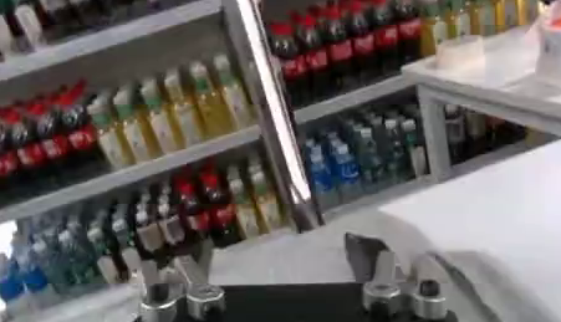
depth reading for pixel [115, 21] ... 108.3 cm
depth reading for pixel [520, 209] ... 38.1 cm
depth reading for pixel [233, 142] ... 114.8 cm
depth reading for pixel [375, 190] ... 128.2 cm
